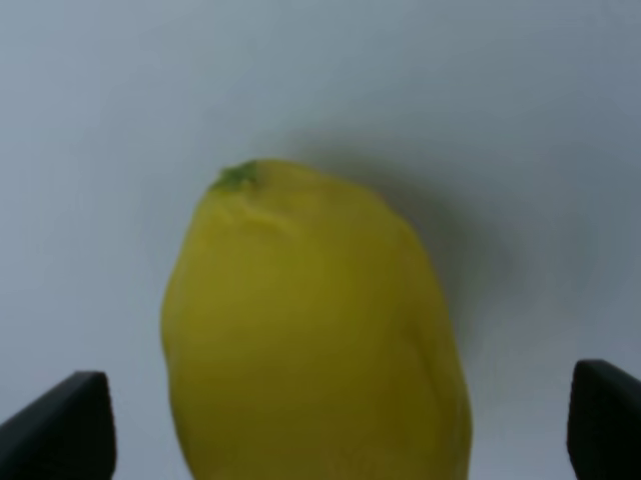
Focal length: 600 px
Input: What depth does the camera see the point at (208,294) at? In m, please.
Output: 0.103
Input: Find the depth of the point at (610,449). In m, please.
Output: 0.103
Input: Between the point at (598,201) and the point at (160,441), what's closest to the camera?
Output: point at (598,201)
